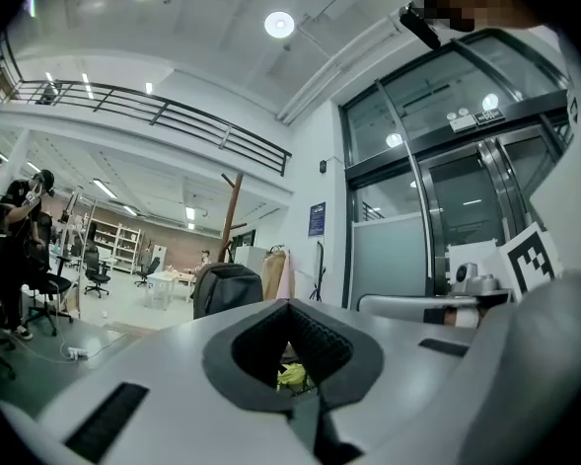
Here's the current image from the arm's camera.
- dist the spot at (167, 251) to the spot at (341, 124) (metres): 6.58
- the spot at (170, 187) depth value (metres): 2.76
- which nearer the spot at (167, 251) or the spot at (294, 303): spot at (294, 303)
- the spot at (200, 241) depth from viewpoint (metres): 5.39
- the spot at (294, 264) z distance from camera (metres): 1.58
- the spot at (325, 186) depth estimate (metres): 2.12
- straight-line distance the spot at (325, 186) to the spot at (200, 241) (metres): 5.34
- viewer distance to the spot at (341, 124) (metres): 2.45
